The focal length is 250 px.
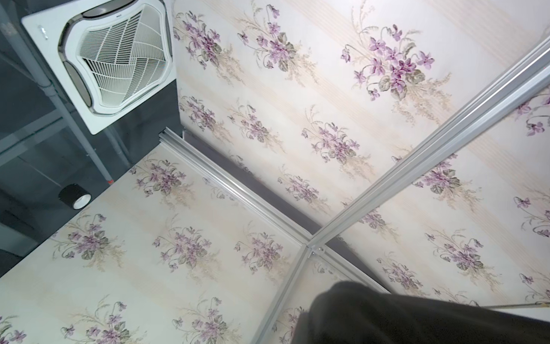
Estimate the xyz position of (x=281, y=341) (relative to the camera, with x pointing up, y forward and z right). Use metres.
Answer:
(-0.433, 0.679, 0.021)

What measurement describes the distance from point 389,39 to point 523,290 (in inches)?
21.25

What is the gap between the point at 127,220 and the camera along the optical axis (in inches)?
29.05

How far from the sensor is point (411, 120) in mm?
410

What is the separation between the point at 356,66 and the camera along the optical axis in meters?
0.413

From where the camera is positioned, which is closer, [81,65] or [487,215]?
[487,215]

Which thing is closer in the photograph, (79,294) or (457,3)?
(457,3)

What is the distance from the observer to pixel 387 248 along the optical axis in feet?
2.233

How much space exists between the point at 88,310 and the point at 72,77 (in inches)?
68.66

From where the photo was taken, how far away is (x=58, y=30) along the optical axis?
1.660 meters

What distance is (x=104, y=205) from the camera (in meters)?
0.741

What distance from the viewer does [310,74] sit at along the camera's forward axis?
0.480 meters

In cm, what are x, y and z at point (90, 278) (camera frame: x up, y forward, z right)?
(-23.8, 66.6, -43.1)

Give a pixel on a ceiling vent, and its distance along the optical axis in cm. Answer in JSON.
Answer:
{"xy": [119, 50], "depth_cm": 201.0}

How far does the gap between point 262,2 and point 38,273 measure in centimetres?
73.3

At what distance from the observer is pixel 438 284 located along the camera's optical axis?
2.002ft

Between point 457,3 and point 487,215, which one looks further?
point 487,215

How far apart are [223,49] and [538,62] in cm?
53.2
